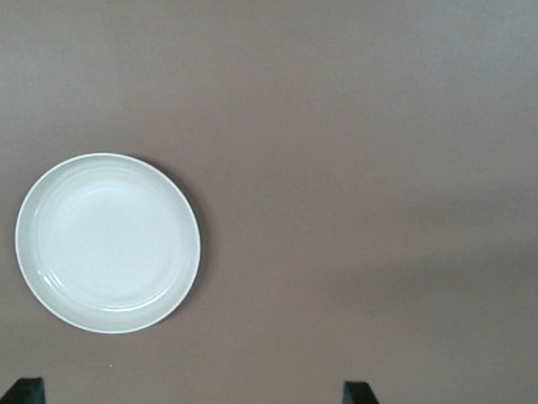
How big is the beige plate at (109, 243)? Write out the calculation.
True size: about 20.0 cm
Edges: (15, 243), (200, 243)
Size in the image = 200 - 15 = 185 px
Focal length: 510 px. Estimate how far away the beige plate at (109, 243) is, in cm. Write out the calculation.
Distance = focal length * true size / size in the image = 510 * 20.0 / 185 = 55.1 cm
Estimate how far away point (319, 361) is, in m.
0.580
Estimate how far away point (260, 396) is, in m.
0.591
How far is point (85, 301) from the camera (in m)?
0.568
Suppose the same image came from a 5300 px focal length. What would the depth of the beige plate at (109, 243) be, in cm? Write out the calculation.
Distance = focal length * true size / size in the image = 5300 * 20.0 / 185 = 573.0 cm
